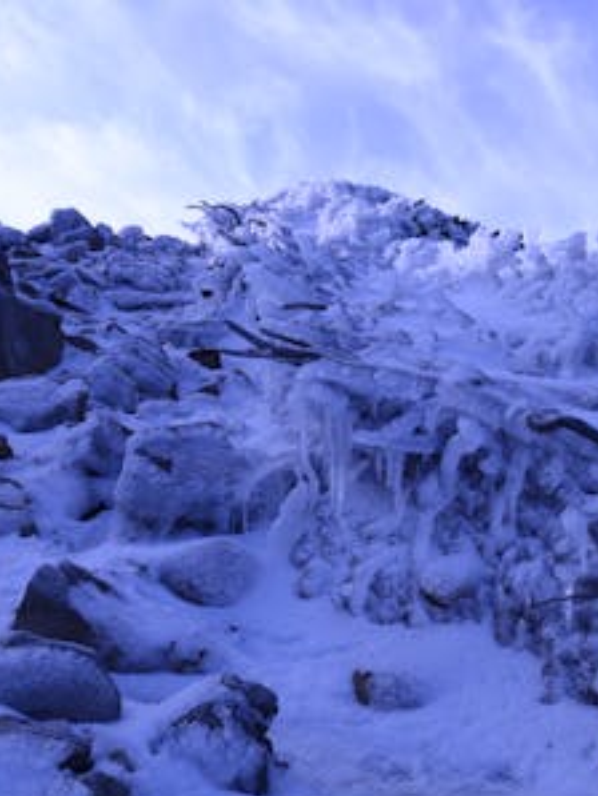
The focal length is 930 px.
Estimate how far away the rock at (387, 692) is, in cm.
354.5
